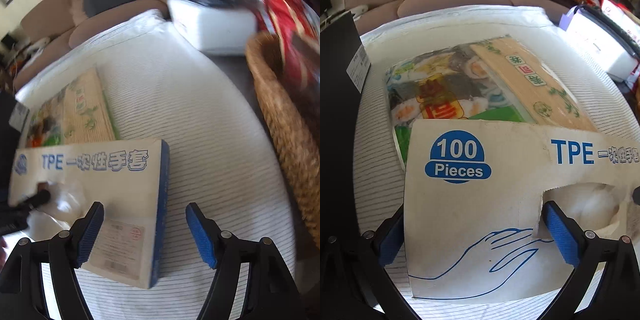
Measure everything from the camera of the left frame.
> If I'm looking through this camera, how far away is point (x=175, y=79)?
19 centimeters.
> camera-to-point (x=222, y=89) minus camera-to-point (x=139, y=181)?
5 centimeters.
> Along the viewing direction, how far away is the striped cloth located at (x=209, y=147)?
15 centimeters.
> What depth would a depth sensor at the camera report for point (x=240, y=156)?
14 centimeters.
